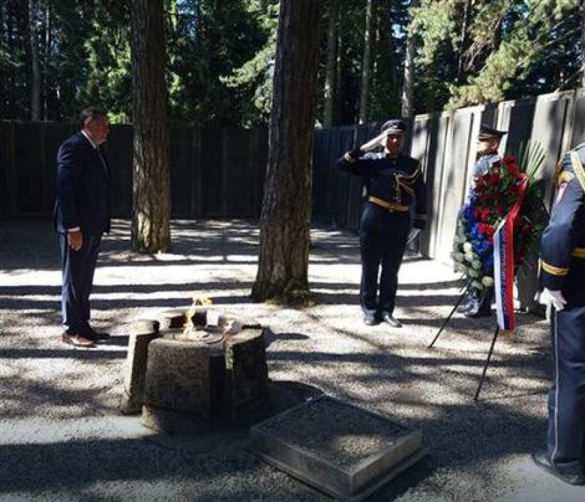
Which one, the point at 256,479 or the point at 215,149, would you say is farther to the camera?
the point at 215,149

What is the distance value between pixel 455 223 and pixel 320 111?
21.1 m

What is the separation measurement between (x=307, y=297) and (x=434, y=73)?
25.6 m

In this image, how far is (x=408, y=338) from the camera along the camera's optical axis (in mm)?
5766

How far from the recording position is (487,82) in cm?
2191

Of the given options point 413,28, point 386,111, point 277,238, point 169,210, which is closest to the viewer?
point 277,238

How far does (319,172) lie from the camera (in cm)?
1497

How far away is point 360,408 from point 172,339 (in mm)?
1177

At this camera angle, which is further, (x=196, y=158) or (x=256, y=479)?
(x=196, y=158)

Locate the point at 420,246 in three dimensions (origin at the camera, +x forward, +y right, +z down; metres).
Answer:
(10.23, 2.01, -0.06)

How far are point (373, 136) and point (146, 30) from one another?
4.42m

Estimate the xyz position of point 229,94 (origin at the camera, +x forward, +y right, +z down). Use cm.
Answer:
(2505, -242, -605)

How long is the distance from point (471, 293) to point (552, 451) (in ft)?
11.1

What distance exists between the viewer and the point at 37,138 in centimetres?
1361

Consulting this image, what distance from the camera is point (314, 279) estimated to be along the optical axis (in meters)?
8.21

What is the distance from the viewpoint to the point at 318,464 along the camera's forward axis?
3.16 metres

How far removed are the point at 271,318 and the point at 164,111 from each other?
179 inches

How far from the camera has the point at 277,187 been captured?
663cm

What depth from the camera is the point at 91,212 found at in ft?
16.8

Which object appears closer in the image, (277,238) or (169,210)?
(277,238)

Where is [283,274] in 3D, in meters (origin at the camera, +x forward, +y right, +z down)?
(6.81, -0.09, 0.24)

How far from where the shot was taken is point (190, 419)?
147 inches

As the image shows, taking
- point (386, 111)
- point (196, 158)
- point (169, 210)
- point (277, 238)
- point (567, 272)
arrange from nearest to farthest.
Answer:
point (567, 272) < point (277, 238) < point (169, 210) < point (196, 158) < point (386, 111)
